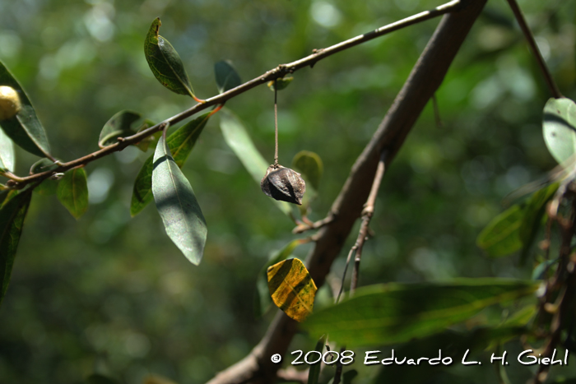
* **farther from camera (the thin twig located at (368,219) vs the green leaf located at (411,310)):** The thin twig
* **object length the green leaf located at (411,310):** 48 mm
* **the hanging seed pod located at (283,184) z-depth:** 123 mm
* **width of the thin twig located at (368,219) in scene:** 2 mm
* **d(the hanging seed pod located at (283,184), the thin twig located at (368,219)):** 30 mm
* **the hanging seed pod located at (283,184) width across:** 9 mm
* **true width of the yellow leaf located at (292,289):** 11 mm
